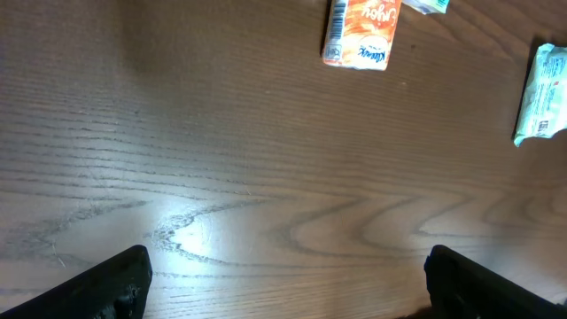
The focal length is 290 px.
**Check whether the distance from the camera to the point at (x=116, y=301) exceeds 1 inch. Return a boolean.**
true

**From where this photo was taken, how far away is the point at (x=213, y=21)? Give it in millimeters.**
210 millimeters

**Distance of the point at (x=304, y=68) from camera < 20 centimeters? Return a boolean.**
false

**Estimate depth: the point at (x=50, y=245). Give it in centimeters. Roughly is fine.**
21 centimeters

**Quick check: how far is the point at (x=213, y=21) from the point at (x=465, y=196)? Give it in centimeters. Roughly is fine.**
40 centimeters

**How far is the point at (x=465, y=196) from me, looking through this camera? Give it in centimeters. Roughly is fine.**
41 centimeters

